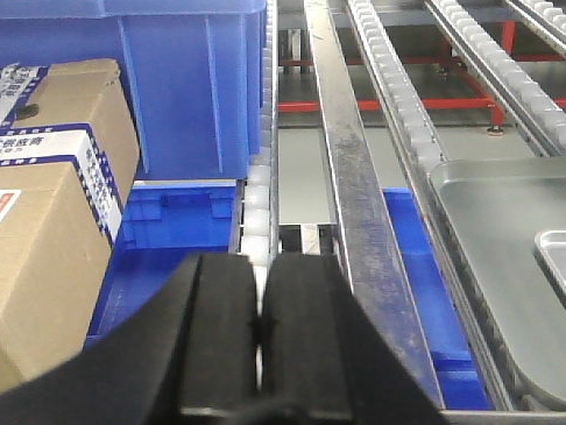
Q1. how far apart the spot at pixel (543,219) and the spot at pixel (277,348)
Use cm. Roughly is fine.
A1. 42

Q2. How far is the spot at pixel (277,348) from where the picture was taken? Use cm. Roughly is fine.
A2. 9

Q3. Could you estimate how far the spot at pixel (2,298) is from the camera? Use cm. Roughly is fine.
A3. 26

